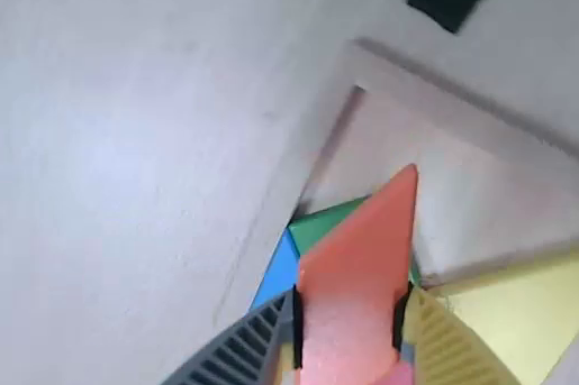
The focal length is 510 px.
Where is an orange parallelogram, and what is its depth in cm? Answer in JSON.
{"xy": [361, 265], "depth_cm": 12.3}
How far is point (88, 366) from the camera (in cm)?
21.7
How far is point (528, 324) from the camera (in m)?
0.171
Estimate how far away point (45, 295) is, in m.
0.211
